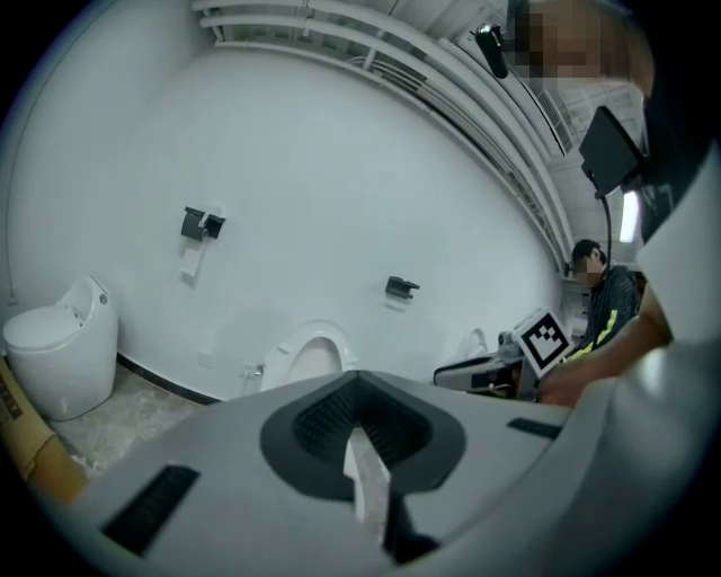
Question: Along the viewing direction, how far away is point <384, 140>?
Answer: about 36.3 in

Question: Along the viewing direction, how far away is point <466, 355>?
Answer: about 34.4 in

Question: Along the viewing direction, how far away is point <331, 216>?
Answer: about 34.4 in

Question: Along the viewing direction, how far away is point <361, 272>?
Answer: about 37.8 in

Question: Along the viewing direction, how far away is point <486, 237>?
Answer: about 51.9 in

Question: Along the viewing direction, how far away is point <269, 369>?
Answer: about 19.9 in

